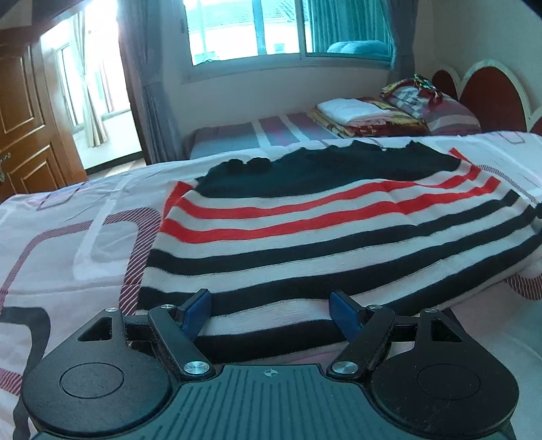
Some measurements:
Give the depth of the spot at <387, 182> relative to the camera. Roughly 0.261 meters.
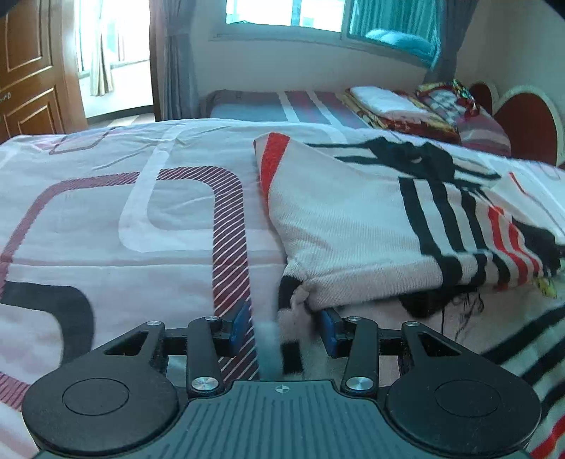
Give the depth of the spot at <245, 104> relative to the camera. Roughly 1.199 meters.
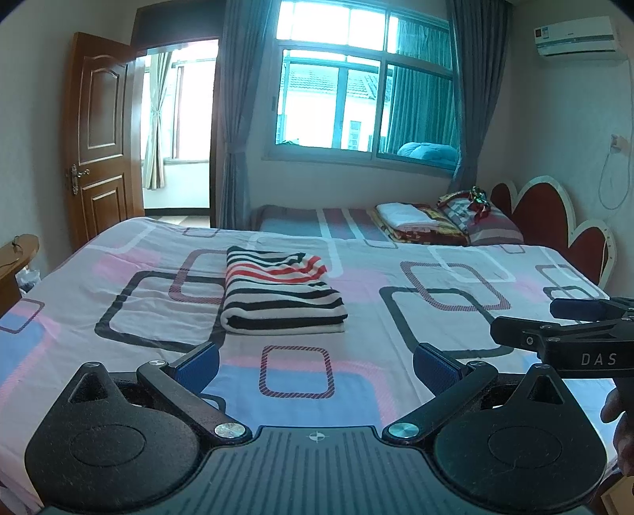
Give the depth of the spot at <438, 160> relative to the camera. Roughly 2.513 meters.
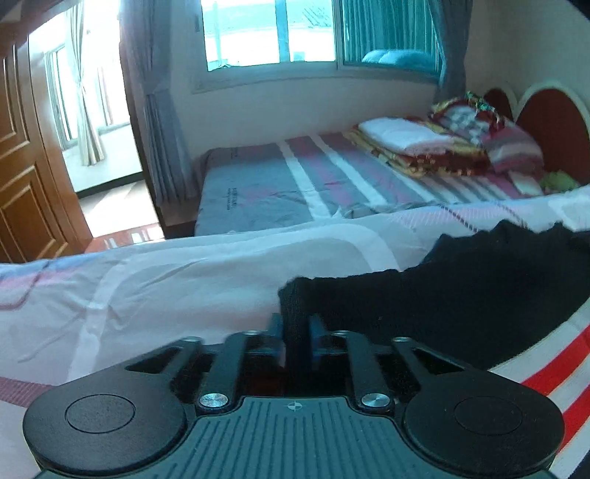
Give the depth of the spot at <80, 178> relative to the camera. Roughly 2.174 meters.
